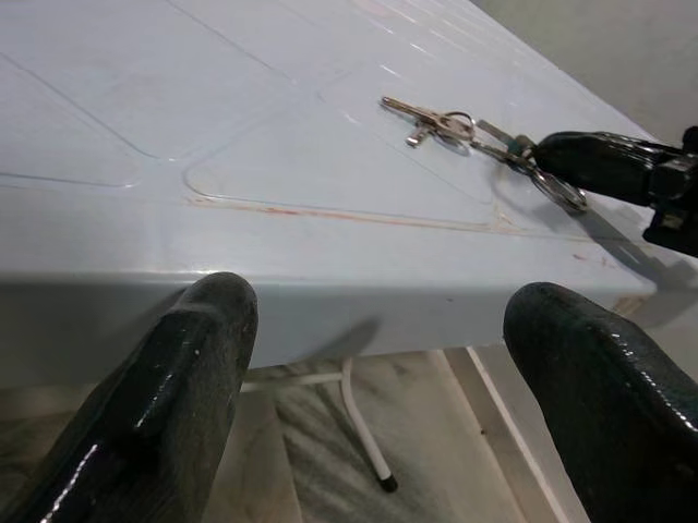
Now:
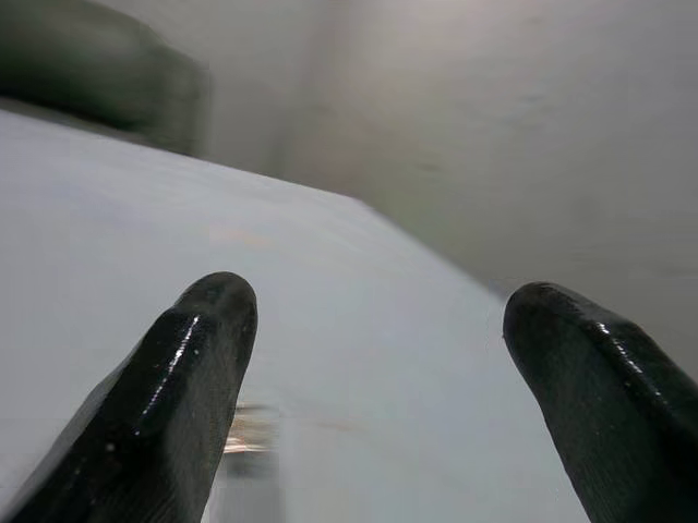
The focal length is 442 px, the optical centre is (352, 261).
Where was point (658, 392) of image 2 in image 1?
on the gripper
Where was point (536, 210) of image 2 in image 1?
out of view
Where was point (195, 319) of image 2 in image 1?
on the gripper
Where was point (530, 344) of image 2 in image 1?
on the gripper
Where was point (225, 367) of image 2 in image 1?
on the gripper
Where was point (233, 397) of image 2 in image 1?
on the gripper
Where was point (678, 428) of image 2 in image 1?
on the gripper
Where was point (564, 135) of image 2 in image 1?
out of view
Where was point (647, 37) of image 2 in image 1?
out of view
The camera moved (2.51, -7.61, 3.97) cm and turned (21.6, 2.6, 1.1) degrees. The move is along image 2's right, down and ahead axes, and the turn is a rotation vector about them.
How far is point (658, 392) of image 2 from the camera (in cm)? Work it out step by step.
Match in image 1: it moves with the camera, so can't triangulate
Depth by eye ≈ 6.2 cm
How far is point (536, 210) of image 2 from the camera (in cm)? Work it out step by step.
Match in image 1: out of view, so can't triangulate
Depth by eye ≈ 93.1 cm
